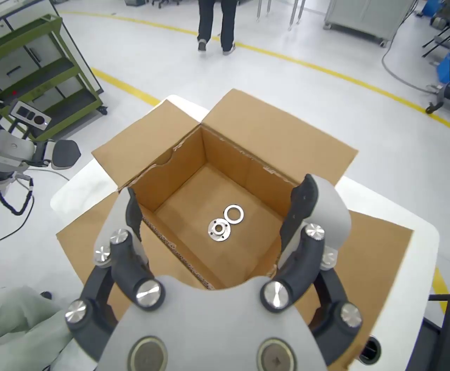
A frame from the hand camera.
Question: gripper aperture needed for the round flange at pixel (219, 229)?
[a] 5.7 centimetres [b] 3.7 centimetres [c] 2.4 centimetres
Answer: [a]

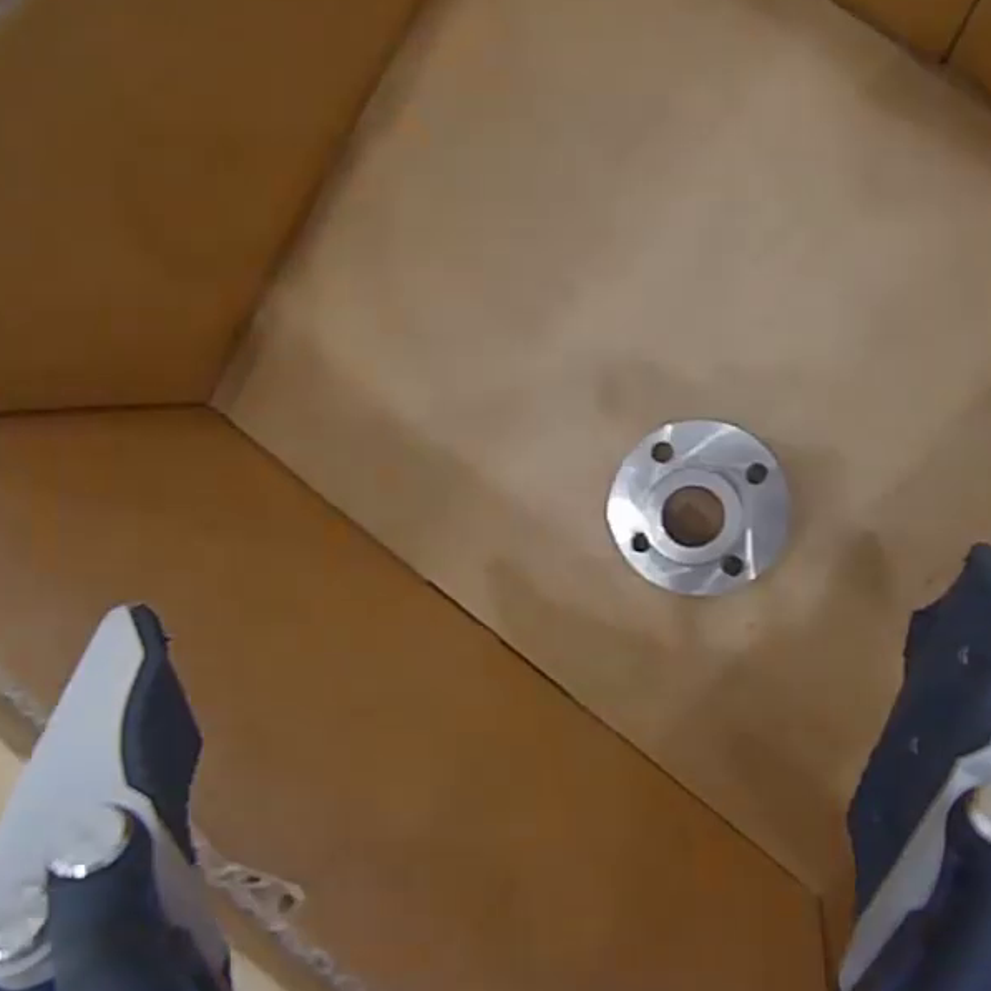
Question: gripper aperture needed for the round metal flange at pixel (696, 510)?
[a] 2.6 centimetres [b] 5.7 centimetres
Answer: [b]

